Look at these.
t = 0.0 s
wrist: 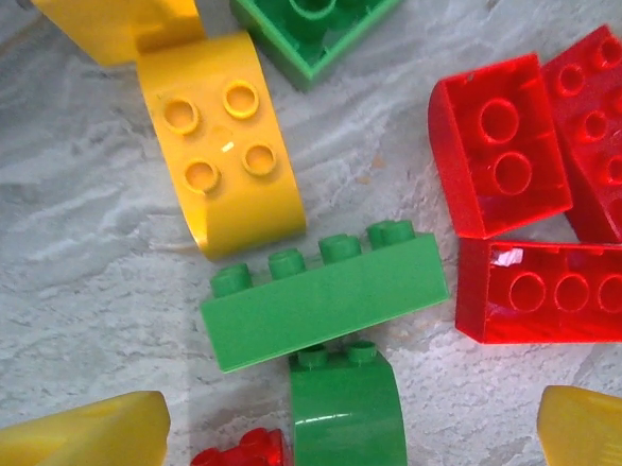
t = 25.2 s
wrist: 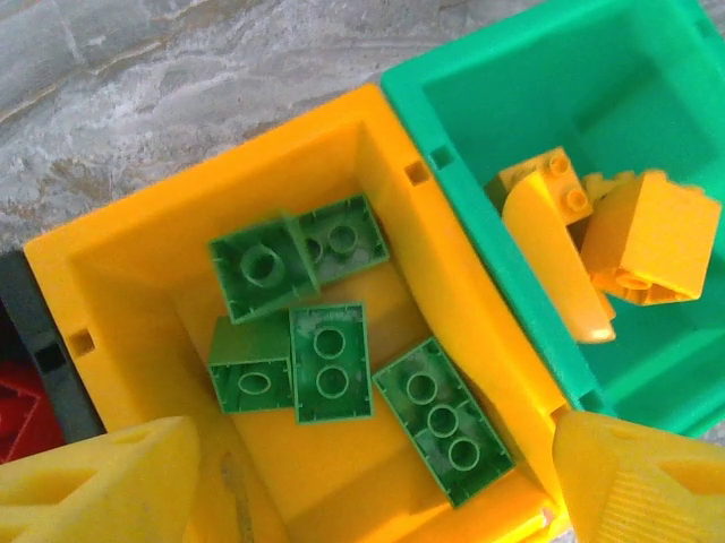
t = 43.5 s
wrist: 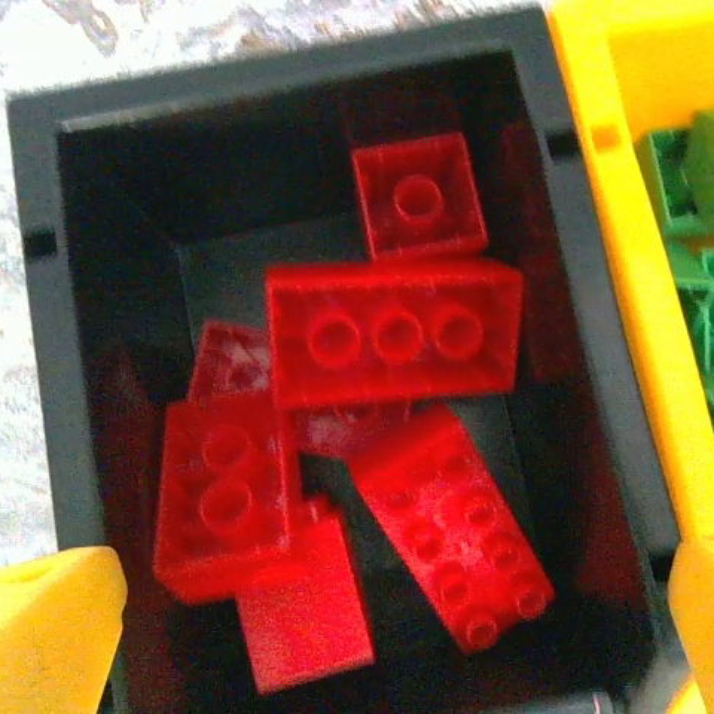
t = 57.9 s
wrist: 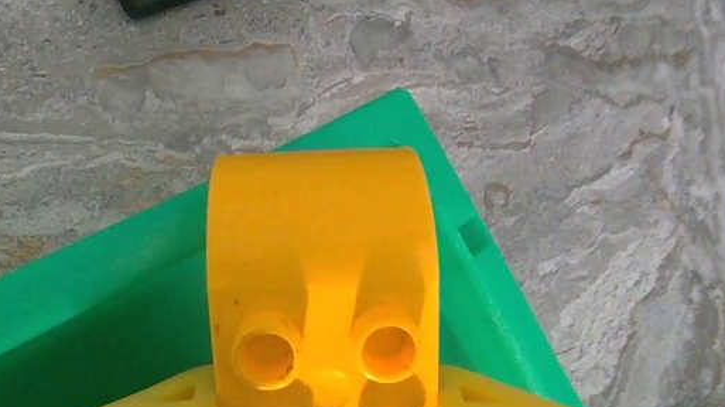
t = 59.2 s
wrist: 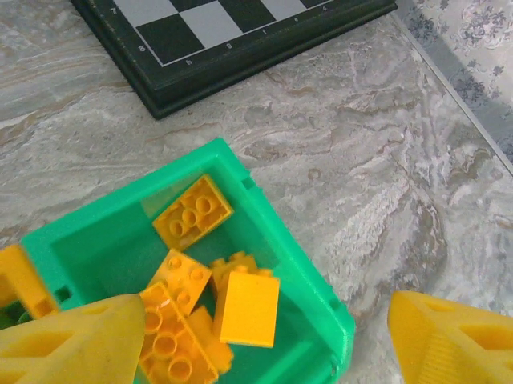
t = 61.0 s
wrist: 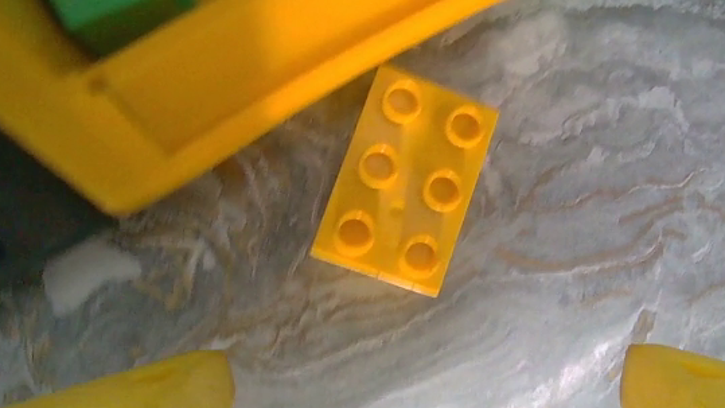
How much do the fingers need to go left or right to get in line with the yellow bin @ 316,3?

Left: 2.1 cm.

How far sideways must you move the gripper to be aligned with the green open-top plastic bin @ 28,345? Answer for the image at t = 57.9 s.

Left: 4.3 cm.

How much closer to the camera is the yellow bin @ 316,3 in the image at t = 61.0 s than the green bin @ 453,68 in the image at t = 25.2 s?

4.9 cm.

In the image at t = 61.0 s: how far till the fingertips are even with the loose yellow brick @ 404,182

Approx. 4.2 cm.

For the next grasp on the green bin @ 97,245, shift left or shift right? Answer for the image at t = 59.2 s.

Left.

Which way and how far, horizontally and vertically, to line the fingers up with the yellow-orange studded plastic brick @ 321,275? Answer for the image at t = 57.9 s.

Left: 0.1 cm / up: 2.9 cm.

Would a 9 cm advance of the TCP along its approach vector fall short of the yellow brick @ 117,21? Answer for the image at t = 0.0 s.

Nope.

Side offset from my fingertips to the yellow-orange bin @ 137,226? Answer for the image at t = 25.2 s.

Left: 7.2 cm.

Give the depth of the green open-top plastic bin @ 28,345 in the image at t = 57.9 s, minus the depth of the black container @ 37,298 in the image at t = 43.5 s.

-3.8 cm.

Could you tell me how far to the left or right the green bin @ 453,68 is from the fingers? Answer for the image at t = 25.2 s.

Right: 2.6 cm.

